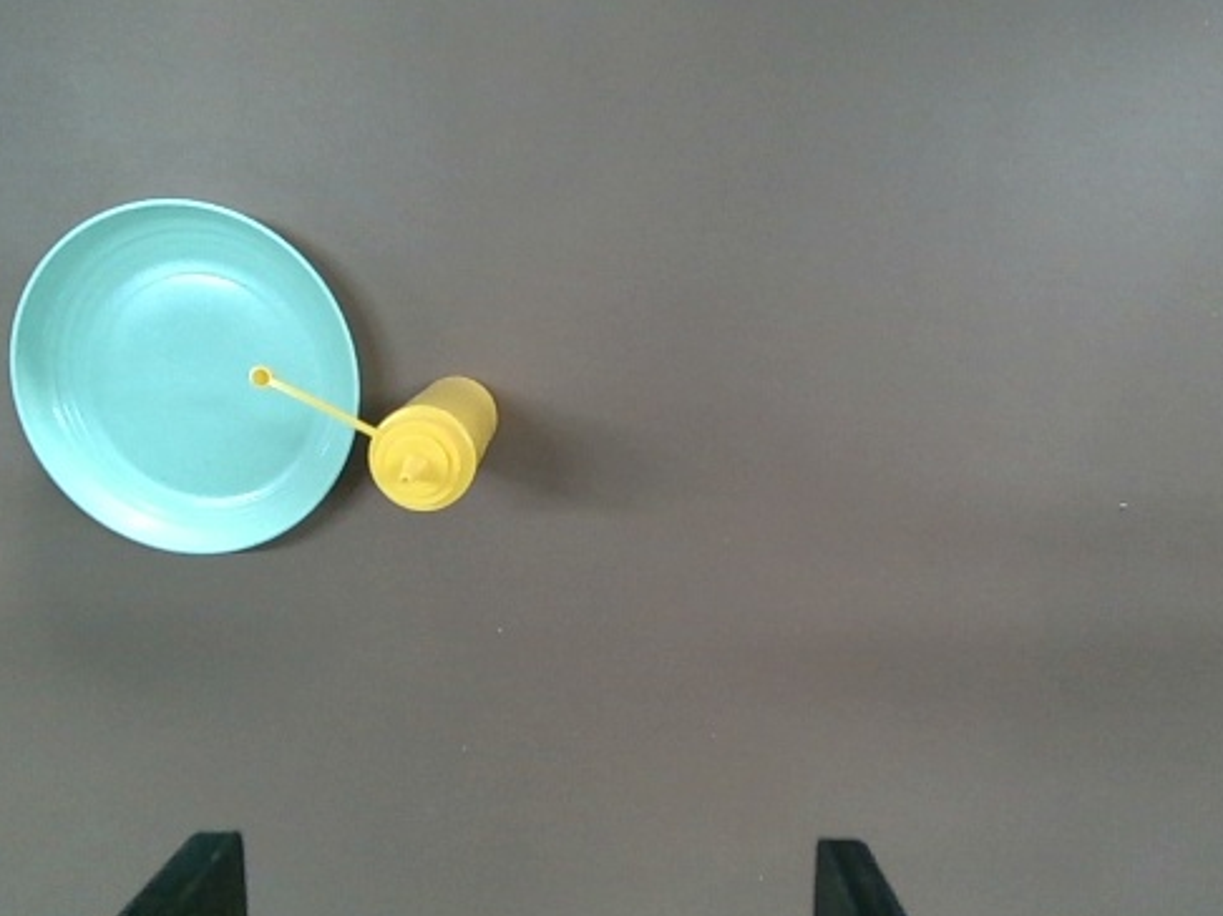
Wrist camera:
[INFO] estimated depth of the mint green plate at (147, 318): 0.554 m
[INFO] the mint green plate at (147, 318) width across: 0.195 m
